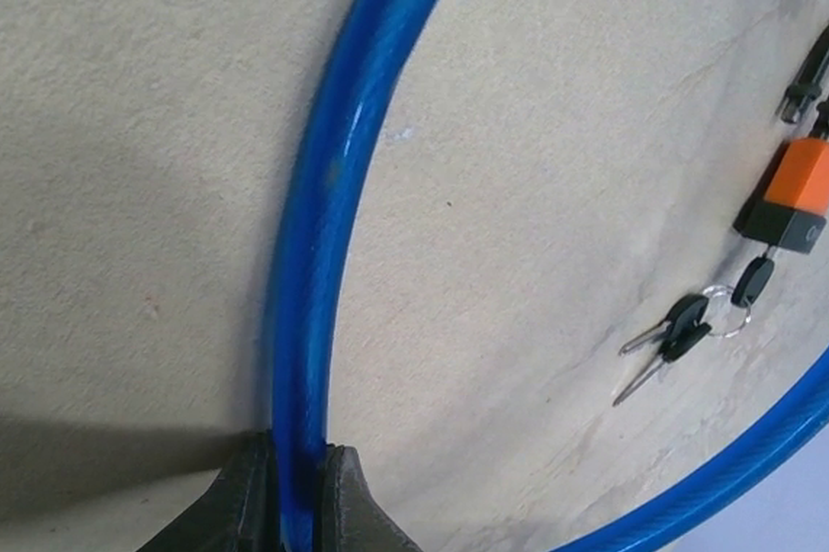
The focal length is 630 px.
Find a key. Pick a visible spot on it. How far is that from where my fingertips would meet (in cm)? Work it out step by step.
Where the fingertips would meet: at (304, 457), depth ~ 14.8 cm
Key: at (675, 347), depth ~ 28.0 cm
Forward = object depth - fingertip depth = 28.0 - 14.8 = 13.2 cm
Right of the fingertips ~ 16.1 cm
Down from the fingertips ~ -2.7 cm
Straight-line distance = sqrt(forward**2 + right**2 + down**2) = sqrt(13.2**2 + 16.1**2 + (-2.7)**2) = 21.0 cm
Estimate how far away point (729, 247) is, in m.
0.27
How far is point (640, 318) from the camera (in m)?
0.26
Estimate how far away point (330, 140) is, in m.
0.11
